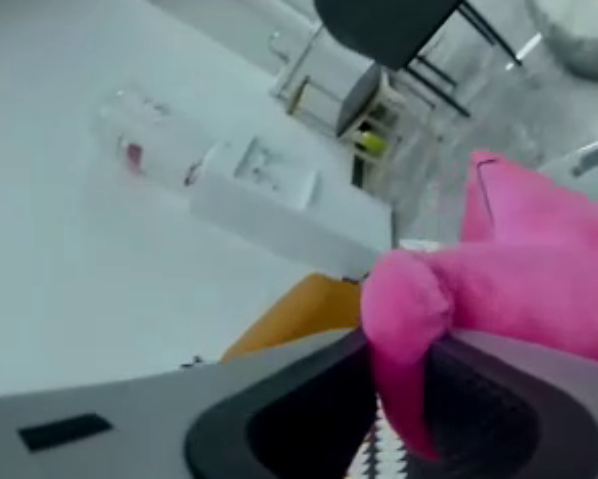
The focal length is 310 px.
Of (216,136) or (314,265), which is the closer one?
(216,136)

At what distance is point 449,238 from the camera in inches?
41.18

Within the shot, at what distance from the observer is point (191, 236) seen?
1.273 m

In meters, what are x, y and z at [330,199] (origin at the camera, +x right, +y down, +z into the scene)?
(0.130, -0.167, 1.313)

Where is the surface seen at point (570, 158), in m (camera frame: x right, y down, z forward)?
(0.478, -0.131, 0.400)

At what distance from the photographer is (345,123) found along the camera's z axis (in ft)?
4.526

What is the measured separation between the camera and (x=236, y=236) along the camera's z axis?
1367mm

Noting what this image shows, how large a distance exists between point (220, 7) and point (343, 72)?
1.979 m

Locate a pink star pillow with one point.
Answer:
(580, 275)

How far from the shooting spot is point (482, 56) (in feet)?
3.939

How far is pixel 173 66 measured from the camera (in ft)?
5.578

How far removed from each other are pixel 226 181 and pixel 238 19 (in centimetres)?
264.4

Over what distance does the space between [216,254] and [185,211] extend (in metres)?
0.220

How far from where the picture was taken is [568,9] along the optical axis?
529mm

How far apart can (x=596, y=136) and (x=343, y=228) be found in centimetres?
97.5

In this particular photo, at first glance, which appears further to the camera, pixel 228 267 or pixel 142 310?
pixel 228 267

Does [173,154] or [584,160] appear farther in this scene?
[173,154]

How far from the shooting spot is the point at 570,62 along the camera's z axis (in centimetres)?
62.4
